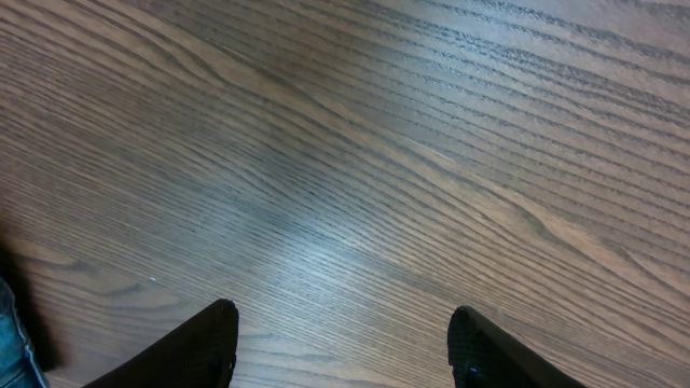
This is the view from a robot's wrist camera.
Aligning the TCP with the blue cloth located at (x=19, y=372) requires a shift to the left.
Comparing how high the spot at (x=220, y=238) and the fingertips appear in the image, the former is higher.
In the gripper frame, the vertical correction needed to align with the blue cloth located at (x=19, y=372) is 0.132 m down.
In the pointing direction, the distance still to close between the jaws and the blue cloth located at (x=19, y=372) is 0.082 m.
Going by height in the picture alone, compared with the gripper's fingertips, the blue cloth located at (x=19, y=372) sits lower.
